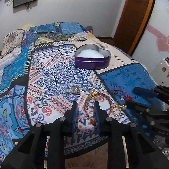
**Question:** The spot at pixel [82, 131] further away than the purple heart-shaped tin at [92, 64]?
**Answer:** nope

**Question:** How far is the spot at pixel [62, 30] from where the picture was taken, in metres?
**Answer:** 0.575 metres

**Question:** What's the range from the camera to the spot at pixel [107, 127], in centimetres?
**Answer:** 6.9 centimetres

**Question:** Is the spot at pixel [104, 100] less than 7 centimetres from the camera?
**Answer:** nope

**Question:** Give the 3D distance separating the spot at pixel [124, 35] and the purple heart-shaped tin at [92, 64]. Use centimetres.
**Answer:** 200.3 centimetres

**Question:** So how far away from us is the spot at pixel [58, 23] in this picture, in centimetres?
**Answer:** 60.2 centimetres

